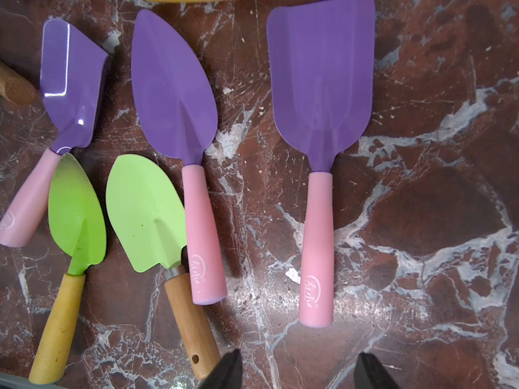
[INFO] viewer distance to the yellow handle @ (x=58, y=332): 24 cm
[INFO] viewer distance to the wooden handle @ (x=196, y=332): 20 cm
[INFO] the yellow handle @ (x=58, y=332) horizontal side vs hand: Left
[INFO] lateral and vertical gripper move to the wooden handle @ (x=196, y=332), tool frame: Left 8 cm; down 8 cm
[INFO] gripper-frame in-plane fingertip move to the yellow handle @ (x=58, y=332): Left 23 cm; down 11 cm
